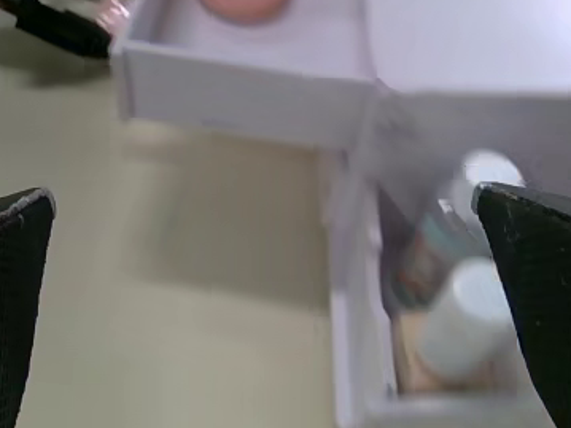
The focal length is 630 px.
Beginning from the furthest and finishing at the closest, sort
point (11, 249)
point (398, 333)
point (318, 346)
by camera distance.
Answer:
point (318, 346) > point (398, 333) > point (11, 249)

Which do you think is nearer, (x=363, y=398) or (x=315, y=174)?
(x=363, y=398)

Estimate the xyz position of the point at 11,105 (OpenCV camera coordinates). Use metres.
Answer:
(-0.177, -0.069, 0.382)

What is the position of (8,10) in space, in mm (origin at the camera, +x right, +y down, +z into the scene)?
(-177, -130, 371)

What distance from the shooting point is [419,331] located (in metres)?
0.25

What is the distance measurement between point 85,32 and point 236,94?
0.545 feet

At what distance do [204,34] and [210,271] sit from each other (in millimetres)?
129

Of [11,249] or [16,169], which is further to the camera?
[16,169]

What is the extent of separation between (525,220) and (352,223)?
219 millimetres

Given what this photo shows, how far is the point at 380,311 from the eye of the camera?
0.27 meters

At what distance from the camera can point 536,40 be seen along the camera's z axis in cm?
28.9

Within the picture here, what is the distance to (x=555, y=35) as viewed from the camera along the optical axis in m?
0.29

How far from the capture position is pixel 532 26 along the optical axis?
0.30 metres

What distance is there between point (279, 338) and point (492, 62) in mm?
164

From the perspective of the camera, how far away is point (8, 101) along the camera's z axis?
0.38 meters

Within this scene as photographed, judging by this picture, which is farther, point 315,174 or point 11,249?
point 315,174

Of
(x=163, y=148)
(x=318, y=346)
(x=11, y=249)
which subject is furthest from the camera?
(x=163, y=148)

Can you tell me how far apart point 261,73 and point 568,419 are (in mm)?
207

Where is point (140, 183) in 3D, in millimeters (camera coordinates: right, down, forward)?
(-86, -18, 362)

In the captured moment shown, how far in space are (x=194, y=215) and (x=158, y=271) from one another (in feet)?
0.13

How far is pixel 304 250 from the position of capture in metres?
0.35

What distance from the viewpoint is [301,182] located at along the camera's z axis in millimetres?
379

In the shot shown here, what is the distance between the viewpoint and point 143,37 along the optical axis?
295 millimetres
